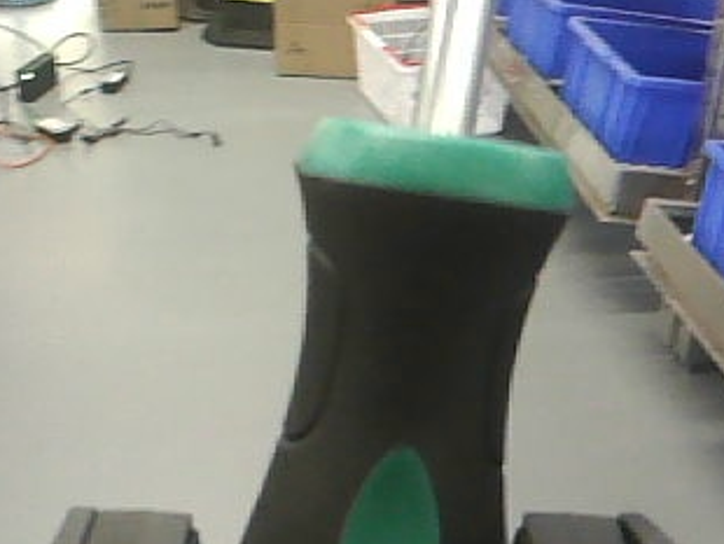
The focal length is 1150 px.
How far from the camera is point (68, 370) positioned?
6.836 ft

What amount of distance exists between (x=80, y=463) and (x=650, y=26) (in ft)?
4.445

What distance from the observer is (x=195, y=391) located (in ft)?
6.669

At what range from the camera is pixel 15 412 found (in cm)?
196.7

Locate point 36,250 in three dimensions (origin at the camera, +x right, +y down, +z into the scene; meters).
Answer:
(-0.699, -0.045, 2.485)

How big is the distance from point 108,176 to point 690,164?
57.02 inches

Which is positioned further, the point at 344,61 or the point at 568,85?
the point at 344,61

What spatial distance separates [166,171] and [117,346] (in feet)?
2.677

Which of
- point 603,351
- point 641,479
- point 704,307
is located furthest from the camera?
point 603,351

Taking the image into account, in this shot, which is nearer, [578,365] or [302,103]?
[578,365]

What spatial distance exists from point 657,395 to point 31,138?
179.8cm

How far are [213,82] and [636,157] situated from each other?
171.2 cm

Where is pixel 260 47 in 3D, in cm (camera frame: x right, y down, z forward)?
(-32.7, -72.4, 373.2)

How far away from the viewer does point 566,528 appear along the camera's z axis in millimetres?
108

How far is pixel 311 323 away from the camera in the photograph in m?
0.105

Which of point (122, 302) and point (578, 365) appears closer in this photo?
point (578, 365)

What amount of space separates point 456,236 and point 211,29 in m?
3.797

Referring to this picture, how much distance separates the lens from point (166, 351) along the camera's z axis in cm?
214.4

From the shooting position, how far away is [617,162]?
2030 mm

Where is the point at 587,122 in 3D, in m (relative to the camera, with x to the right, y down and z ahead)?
(0.423, -0.281, 2.174)

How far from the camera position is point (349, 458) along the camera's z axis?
0.102m

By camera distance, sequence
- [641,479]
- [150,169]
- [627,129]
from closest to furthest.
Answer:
[641,479] < [627,129] < [150,169]

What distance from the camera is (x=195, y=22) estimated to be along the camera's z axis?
12.994ft
